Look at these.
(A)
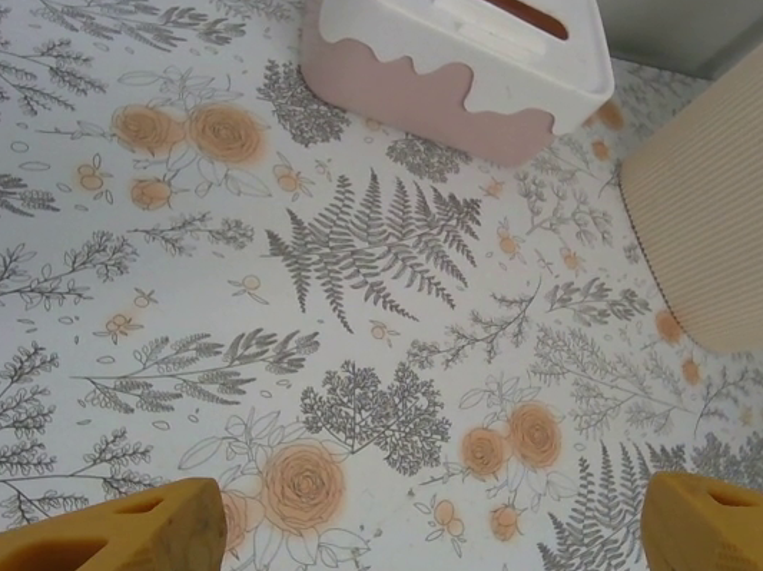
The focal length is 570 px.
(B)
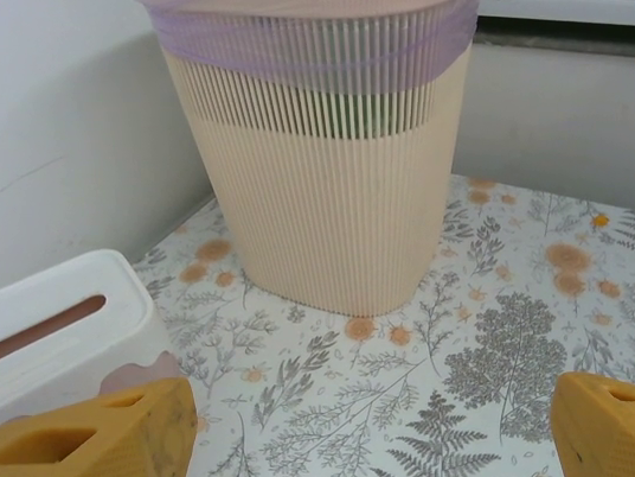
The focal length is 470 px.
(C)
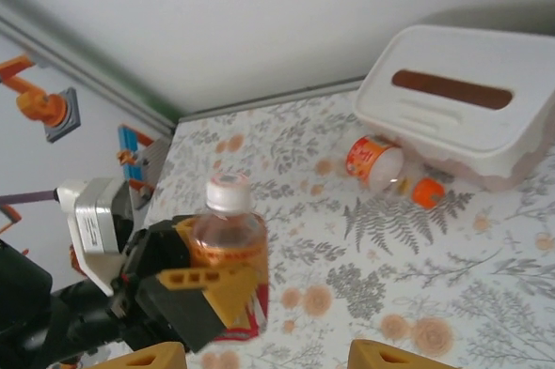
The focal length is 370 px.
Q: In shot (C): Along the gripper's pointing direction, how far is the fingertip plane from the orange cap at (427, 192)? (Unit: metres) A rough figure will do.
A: Approx. 0.30 meters.
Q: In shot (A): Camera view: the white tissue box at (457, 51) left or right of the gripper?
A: It's right for the white tissue box at (457, 51).
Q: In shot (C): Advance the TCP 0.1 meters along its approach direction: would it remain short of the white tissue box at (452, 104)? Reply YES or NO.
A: YES.
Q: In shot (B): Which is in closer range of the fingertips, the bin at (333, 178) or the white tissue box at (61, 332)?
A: The bin, it's closer.
